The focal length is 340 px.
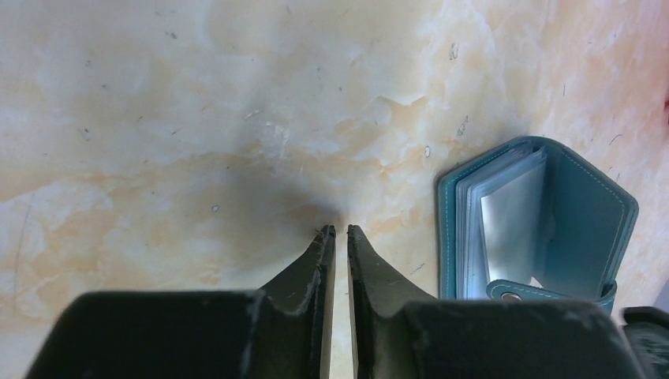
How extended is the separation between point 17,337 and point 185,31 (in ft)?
0.349

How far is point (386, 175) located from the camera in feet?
0.523

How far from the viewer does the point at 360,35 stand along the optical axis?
12.9 cm

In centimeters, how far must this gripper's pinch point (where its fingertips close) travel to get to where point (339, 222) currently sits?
0.7

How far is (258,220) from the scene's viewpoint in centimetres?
13.3

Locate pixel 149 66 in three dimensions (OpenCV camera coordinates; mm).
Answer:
(-56, -36, 99)

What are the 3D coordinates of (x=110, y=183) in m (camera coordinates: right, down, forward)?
(-0.070, -0.002, 0.103)

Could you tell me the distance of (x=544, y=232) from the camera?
0.662ft

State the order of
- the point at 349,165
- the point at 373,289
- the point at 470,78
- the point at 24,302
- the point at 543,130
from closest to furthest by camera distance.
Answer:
1. the point at 373,289
2. the point at 24,302
3. the point at 349,165
4. the point at 470,78
5. the point at 543,130

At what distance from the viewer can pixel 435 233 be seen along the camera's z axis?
0.192 metres

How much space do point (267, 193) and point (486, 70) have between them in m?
0.125

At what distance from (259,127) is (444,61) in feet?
0.299

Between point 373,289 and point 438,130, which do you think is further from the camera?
point 438,130

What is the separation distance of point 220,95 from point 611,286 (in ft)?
0.631

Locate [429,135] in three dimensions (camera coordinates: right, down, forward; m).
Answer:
(0.043, -0.026, 0.165)

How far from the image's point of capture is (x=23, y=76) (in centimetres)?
8.6

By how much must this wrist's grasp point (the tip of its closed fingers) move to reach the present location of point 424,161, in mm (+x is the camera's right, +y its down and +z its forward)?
(42, -33, 20)

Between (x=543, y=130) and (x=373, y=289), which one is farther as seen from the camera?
(x=543, y=130)

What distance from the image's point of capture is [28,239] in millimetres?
97

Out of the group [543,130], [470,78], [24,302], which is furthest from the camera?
[543,130]

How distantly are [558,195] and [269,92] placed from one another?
0.165 meters

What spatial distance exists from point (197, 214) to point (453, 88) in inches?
4.99

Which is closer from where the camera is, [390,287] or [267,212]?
[390,287]

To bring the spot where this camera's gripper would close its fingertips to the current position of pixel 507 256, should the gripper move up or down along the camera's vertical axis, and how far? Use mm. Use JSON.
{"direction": "down", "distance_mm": 20}

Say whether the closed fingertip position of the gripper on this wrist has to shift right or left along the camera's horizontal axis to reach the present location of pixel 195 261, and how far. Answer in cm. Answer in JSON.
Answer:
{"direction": "left", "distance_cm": 5.3}

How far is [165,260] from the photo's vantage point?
0.119 m

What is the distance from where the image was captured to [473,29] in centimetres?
15.7
